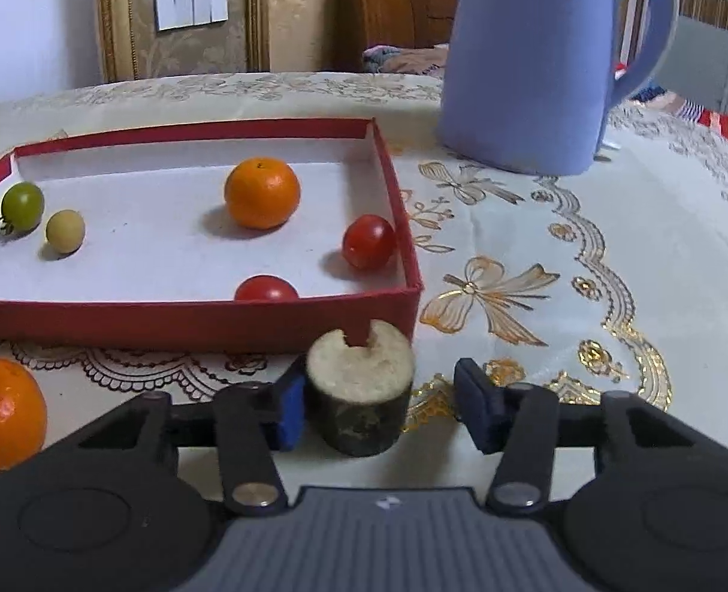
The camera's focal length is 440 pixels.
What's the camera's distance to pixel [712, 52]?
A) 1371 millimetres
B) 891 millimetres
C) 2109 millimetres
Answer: C)
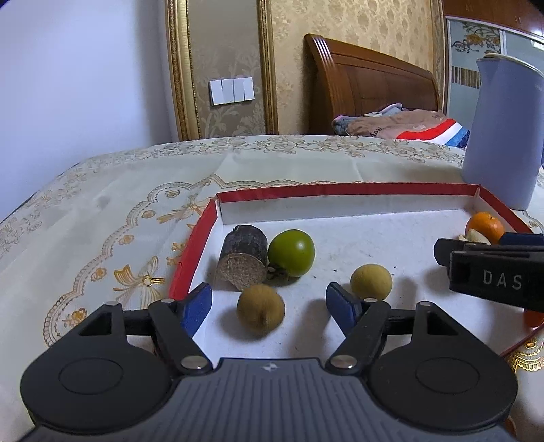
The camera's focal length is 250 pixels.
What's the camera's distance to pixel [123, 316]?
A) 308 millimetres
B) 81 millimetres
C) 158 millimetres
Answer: B)
